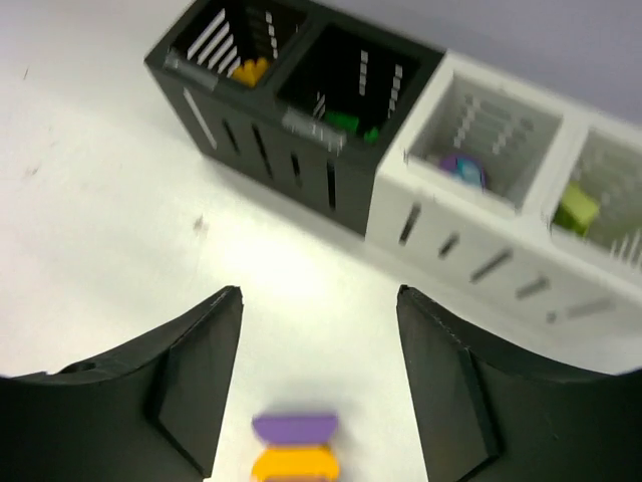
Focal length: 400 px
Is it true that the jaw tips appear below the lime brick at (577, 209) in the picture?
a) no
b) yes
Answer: b
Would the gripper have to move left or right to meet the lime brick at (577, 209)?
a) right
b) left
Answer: a
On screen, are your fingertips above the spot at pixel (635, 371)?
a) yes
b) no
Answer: a
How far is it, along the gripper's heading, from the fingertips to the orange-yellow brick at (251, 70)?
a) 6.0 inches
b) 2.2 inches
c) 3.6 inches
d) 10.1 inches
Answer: d
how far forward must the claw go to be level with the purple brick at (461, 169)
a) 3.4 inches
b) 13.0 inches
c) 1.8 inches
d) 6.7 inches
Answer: d
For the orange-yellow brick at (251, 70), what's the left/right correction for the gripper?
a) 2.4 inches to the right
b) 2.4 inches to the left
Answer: b
